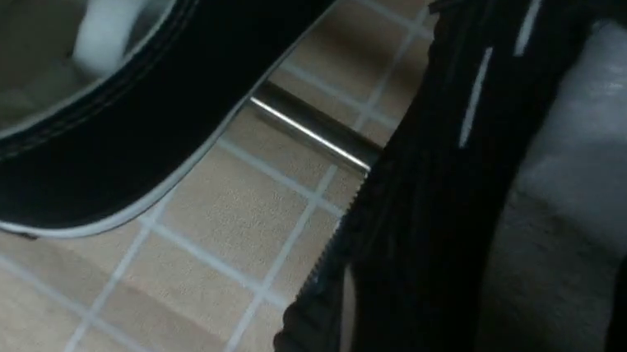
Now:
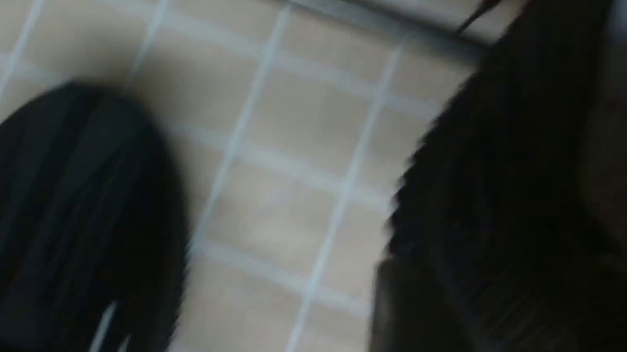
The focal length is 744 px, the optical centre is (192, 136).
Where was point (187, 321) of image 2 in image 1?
out of view
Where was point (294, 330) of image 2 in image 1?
out of view
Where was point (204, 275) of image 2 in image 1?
out of view
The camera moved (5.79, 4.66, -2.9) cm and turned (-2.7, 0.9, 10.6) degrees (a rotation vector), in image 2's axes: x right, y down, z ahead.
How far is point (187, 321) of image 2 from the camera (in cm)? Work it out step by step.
Same point in image 1: out of view, so can't triangulate
Depth by eye ≈ 28.5 cm
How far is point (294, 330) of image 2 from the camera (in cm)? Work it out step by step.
Same point in image 1: out of view, so can't triangulate
Depth by eye ≈ 28.3 cm
